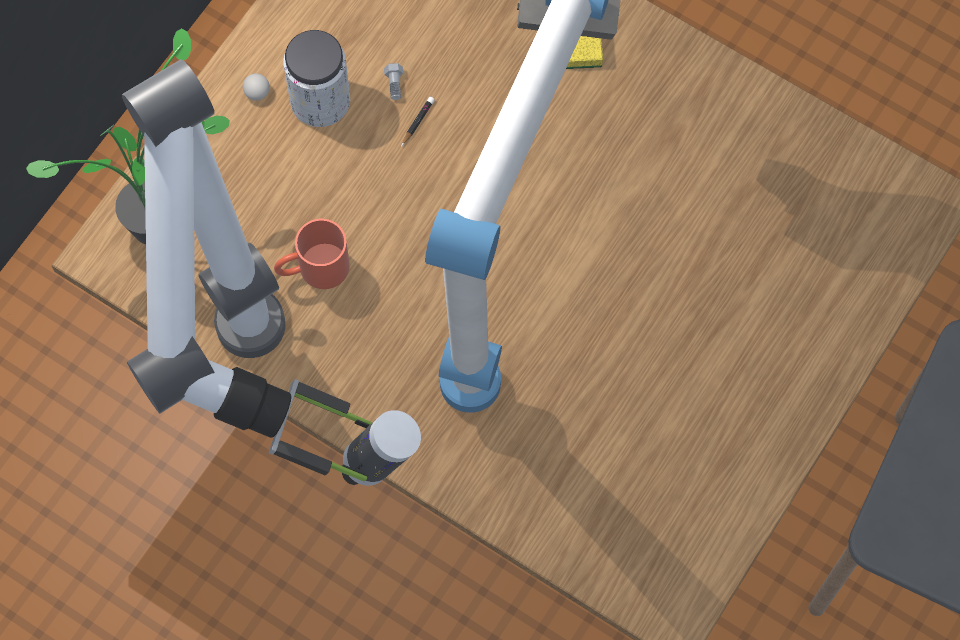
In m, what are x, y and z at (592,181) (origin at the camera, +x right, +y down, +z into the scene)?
(0.166, -0.204, 3.240)

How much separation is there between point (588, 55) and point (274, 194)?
51.2 centimetres

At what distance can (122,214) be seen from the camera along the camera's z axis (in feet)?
10.28

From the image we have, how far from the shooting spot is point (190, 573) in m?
3.78

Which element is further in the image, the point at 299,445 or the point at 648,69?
the point at 299,445

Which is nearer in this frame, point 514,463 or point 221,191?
point 221,191

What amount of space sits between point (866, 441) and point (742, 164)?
810 mm

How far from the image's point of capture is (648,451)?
10.168 ft

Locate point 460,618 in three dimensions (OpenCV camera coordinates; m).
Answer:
(-0.033, 0.509, 3.752)

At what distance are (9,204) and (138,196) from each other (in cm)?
77.1

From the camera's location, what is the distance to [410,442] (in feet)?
8.88

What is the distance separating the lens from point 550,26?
2.67 m

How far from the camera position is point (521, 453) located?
3.10 m

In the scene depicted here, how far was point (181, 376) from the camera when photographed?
2672 mm

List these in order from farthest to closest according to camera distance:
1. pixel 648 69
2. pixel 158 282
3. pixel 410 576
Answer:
pixel 410 576 > pixel 648 69 > pixel 158 282

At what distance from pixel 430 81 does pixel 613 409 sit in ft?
1.90

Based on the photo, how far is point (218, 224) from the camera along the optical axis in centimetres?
281.0
